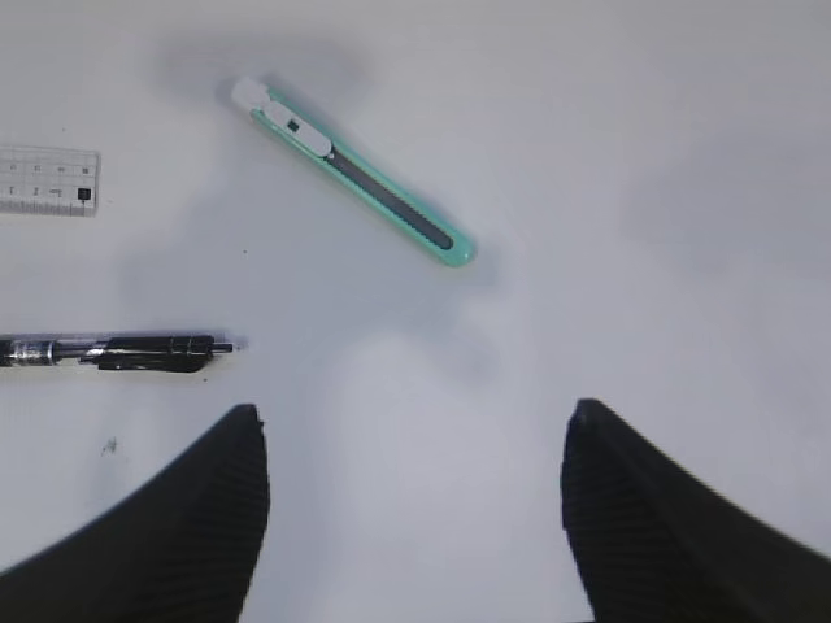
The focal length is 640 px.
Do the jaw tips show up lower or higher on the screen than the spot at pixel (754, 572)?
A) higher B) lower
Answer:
A)
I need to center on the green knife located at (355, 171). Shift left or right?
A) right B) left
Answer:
B)
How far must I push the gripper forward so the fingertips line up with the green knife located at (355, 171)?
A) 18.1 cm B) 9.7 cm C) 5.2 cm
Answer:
A)
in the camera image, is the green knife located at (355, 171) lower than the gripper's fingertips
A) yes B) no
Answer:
B)
